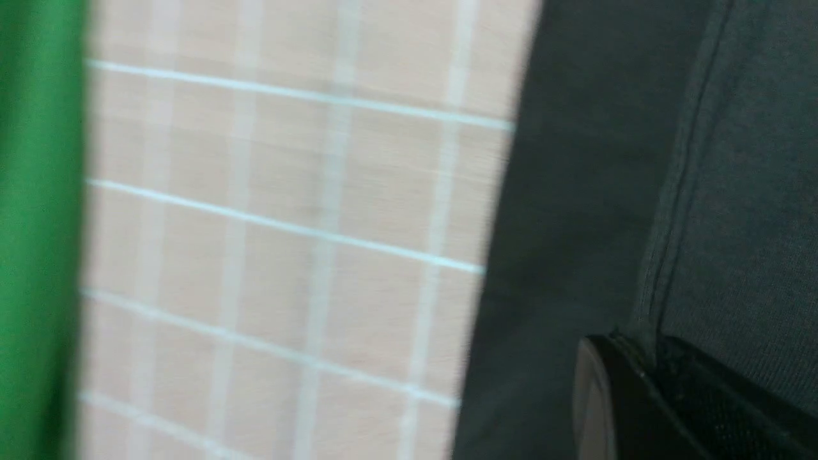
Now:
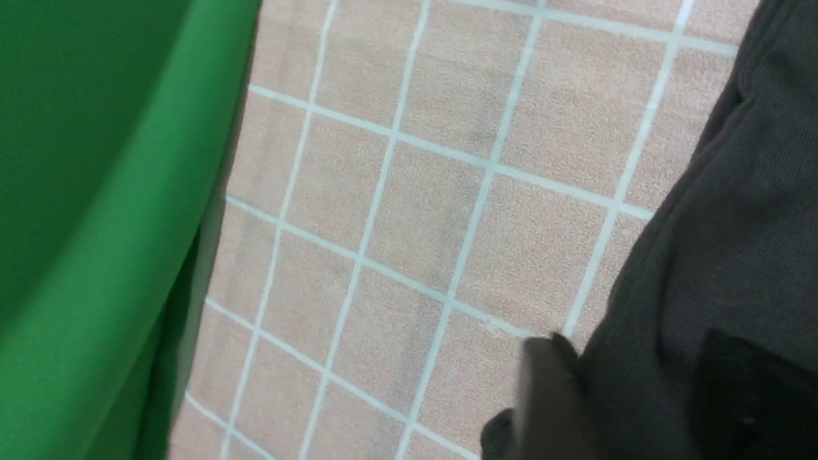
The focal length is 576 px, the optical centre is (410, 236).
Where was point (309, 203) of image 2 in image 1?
[171, 287]
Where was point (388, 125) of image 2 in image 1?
[233, 207]
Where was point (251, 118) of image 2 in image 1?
[104, 213]
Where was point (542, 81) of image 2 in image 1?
[357, 158]
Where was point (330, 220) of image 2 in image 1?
[194, 301]
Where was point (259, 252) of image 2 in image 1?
[131, 339]
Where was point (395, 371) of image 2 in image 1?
[274, 434]
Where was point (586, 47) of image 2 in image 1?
[387, 126]
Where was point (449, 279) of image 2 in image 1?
[309, 342]
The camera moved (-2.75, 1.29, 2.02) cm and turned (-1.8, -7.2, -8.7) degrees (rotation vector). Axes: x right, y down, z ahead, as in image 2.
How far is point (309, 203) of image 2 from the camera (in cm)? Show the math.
In image 1: (171, 287)
Lens distortion: small
Without the rotation = (171, 287) rotated by (1.8, 7.2, 8.7) degrees = (249, 237)
Disparity in x = 249 - 309 = -60 px
Pixels from centre = 249 - 410 = -161 px
Depth = (focal length * move right - pixels from centre * move ahead) / disparity = (576 * (-2.75) - (-161) * 2.02) / (-60) = (-1584 - (-325.22)) / (-60) = -1258.78 / (-60) = 21.0 cm
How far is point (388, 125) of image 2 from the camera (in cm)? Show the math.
In image 1: (233, 207)
Lens distortion: small
Without the rotation = (233, 207) rotated by (1.8, 7.2, 8.7) degrees = (317, 170)
Disparity in x = 317 - 388 = -71 px
Pixels from centre = 317 - 410 = -93 px
Depth = (focal length * move right - pixels from centre * move ahead) / disparity = (576 * (-2.75) - (-93) * 2.02) / (-71) = (-1584 - (-187.86)) / (-71) = -1396.14 / (-71) = 19.7 cm
